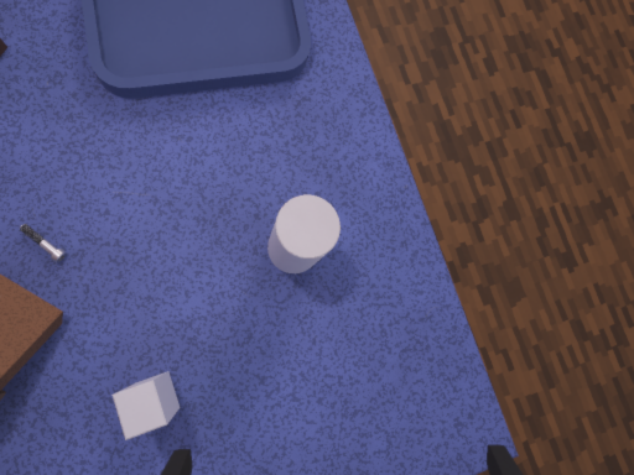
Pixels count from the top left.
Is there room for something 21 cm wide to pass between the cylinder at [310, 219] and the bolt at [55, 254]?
no
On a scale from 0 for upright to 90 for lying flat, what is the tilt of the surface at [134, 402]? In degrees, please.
roughly 90 deg
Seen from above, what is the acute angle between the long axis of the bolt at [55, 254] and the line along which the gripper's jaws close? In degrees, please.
roughly 39 deg
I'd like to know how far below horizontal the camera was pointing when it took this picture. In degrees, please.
roughly 77 deg
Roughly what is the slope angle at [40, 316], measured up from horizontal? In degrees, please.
roughly 30 deg
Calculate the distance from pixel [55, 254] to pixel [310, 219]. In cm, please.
roughly 17 cm
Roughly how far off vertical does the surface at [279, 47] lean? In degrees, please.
roughly 90 deg
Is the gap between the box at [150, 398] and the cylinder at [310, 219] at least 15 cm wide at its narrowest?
no
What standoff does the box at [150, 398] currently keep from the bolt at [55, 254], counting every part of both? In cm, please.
roughly 9 cm
